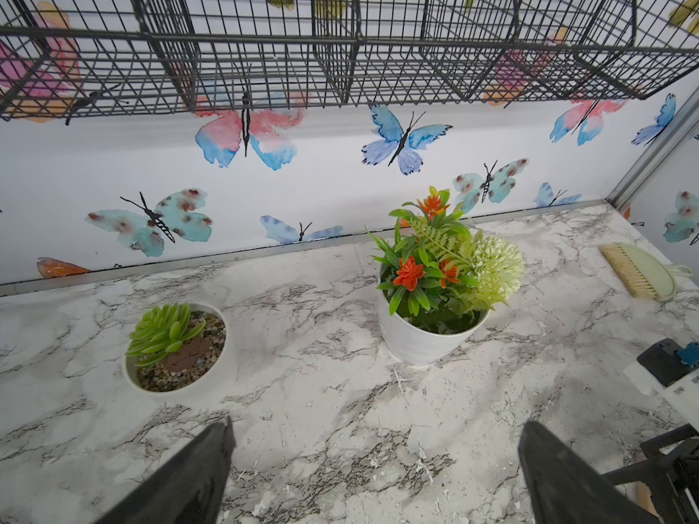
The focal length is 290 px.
Input: Which is nearest the camera out of point <549, 167> and the white bracket at <693, 398>?
Output: The white bracket at <693, 398>
Input: Estimate the true distance between the white bracket at <693, 398> and point <357, 230>. In millimeters, please.
Output: Approx. 445 mm
Input: Find the depth of point <482, 25>. In millimeters, please.
Output: Approx. 315 mm
